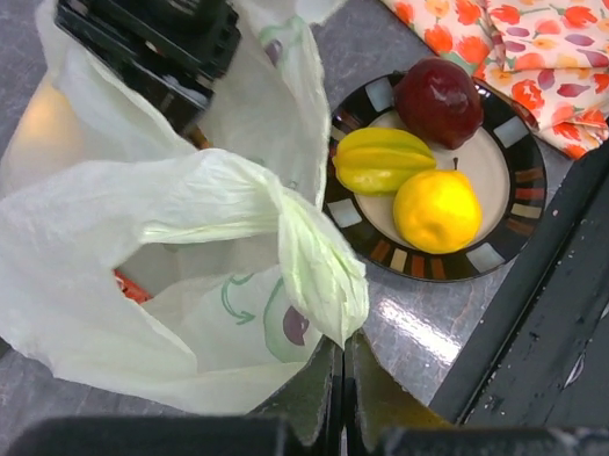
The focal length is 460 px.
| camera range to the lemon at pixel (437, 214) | 37.7 centimeters. |
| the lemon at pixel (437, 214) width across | 7.5 centimeters. |
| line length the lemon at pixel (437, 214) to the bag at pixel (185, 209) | 26.1 centimeters. |
